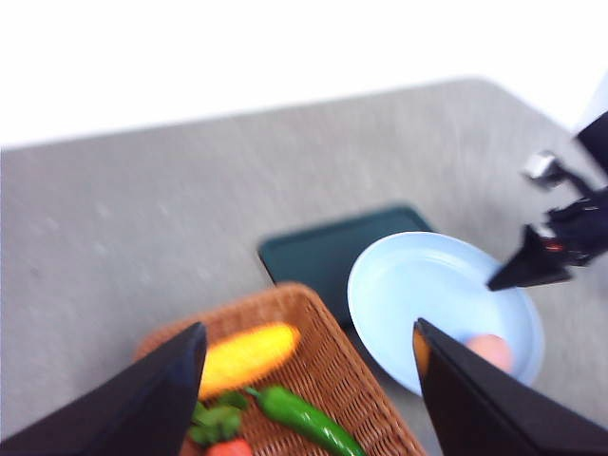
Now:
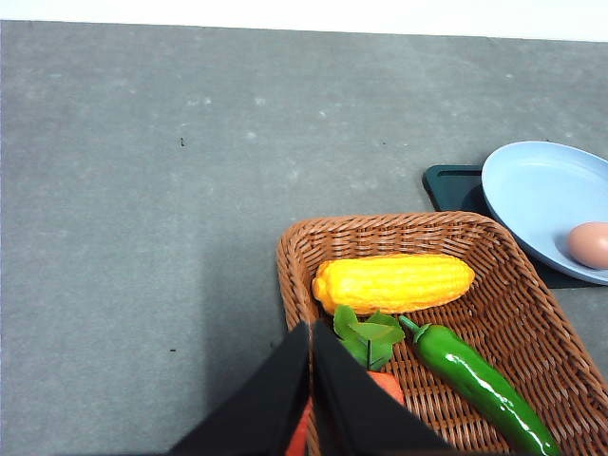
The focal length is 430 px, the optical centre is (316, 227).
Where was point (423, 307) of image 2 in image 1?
[262, 372]
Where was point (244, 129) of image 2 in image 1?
[93, 244]
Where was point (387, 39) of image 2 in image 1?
[214, 123]
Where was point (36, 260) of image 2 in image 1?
out of view
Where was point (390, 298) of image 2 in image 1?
[234, 377]
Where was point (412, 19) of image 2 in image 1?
[232, 102]
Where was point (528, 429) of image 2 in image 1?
[345, 446]
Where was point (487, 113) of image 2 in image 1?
[305, 178]
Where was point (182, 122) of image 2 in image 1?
[31, 252]
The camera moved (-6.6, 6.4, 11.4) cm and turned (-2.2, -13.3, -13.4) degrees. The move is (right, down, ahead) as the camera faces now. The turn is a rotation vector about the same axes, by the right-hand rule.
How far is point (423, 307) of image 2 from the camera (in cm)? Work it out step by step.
Same point in image 1: (262, 372)
Lens distortion: small
With the camera's turn undone = (262, 372) rotated by (2.2, 13.3, 13.4) degrees = (332, 348)
Parallax in x = 332 - 423 = -91 px
Pixels from centre = 332 - 316 = 16 px
Depth = (focal length × move right - pixels from centre × move ahead) / parallax = (430 × (-6.6) - 16 × 11.4) / (-91) = (-2838 - 182.4) / (-91) = -3020.4 / (-91) = 33.2 cm
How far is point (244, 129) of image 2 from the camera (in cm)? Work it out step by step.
Same point in image 1: (93, 244)
Lens distortion: small
With the camera's turn undone = (93, 244) rotated by (2.2, 13.3, 13.4) degrees = (211, 190)
Parallax in y = 190 - 129 = 61 px
Pixels from centre = 190 - 227 = -37 px
Depth = (focal length × move down - pixels from centre × move ahead) / parallax = (430 × 6.4 - (-37) × 11.4) / 61 = (2752 - (-421.8)) / 61 = 3173.8 / 61 = 52.0 cm
